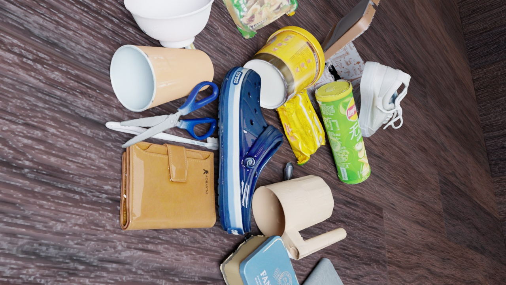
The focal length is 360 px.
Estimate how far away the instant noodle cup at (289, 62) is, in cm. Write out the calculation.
Opposite edges: (260, 95), (324, 53)
Physical size parallel to the image plane: about 13.3 cm
Size in the image = sqrt((324 - 260)^2 + (95 - 53)^2) = 77 px
Depth = focal length * physical size / size in the image = 360 * 13.3 / 77 = 62.2 cm
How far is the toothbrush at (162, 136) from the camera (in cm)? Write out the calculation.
Opposite edges: (106, 122), (218, 144)
Physical size parallel to the image plane: about 15.4 cm
Size in the image = sqrt((218 - 106)^2 + (144 - 122)^2) = 114 px
Depth = focal length * physical size / size in the image = 360 * 15.4 / 114 = 48.6 cm
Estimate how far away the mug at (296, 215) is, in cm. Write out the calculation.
Opposite edges: (283, 180), (311, 254)
Physical size parallel to the image plane: about 12.2 cm
Size in the image = sqrt((311 - 283)^2 + (254 - 180)^2) = 79 px
Depth = focal length * physical size / size in the image = 360 * 12.2 / 79 = 55.6 cm
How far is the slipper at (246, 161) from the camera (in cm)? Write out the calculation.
Opposite edges: (250, 69), (248, 232)
Physical size parallel to the image plane: about 23.5 cm
Size in the image = sqrt((250 - 248)^2 + (232 - 69)^2) = 163 px
Depth = focal length * physical size / size in the image = 360 * 23.5 / 163 = 51.9 cm
